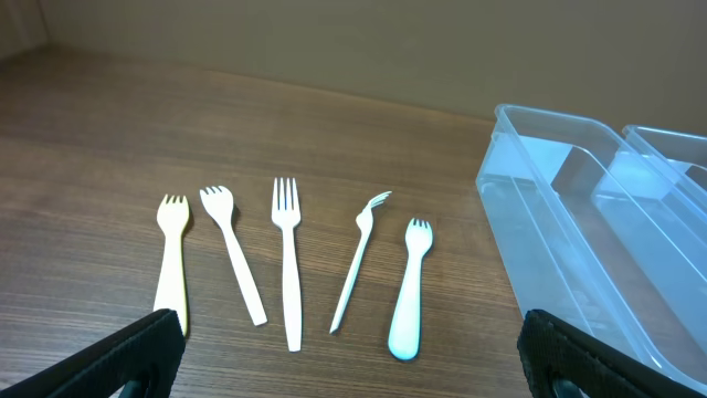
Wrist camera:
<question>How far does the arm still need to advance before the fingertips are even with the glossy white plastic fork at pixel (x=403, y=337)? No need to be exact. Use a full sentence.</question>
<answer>In the pointing direction, the distance still to close between the jaws and the glossy white plastic fork at pixel (x=403, y=337) is 12cm.</answer>
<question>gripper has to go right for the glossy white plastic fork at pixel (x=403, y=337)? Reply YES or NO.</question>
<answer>YES</answer>
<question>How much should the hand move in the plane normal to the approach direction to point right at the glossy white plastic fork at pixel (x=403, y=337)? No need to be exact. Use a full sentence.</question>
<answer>Aligning the claw with the glossy white plastic fork at pixel (x=403, y=337) in the gripper's frame takes 4cm right and 13cm down.</answer>
